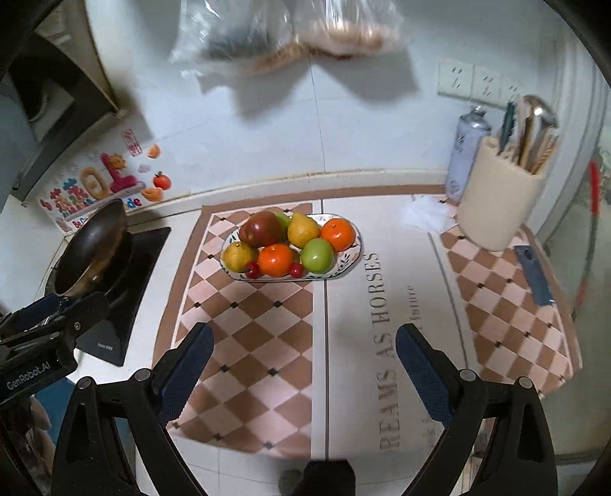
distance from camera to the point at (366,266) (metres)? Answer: I'd estimate 0.430 m.
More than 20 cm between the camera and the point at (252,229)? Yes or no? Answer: yes
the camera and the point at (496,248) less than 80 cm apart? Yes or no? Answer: yes
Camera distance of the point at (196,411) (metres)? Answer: 0.303 m or so.
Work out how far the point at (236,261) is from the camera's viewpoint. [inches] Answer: Roughly 16.4 in from the viewpoint.
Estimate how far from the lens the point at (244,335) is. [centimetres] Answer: Close to 38.3 cm.
